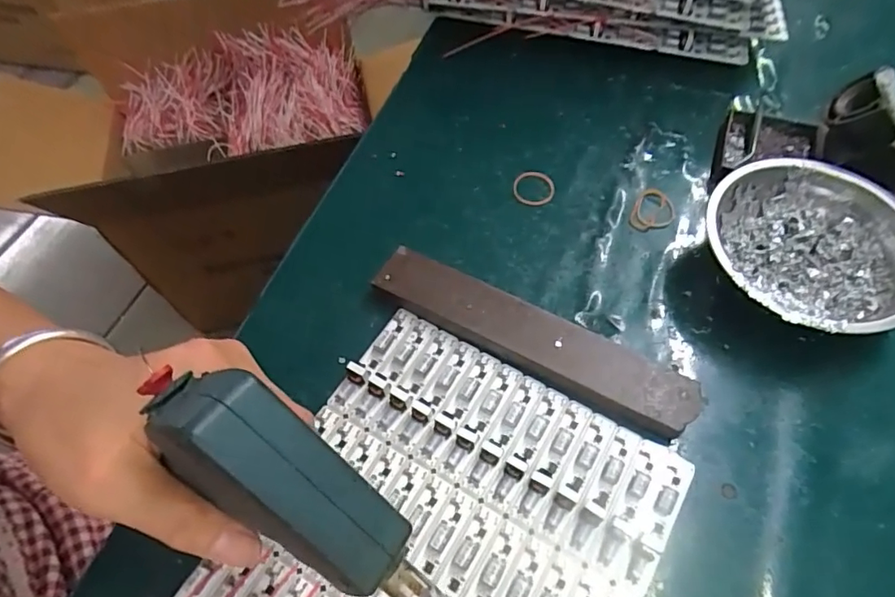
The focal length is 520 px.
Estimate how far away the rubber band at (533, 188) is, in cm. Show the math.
Edges: (512, 188), (555, 188)
Real size ≈ 3.2 cm
Size in the image = 555 − 512 = 43 px
Depth = focal length × real size ÷ size in the image = 520 × 3.2 ÷ 43 = 38.7 cm
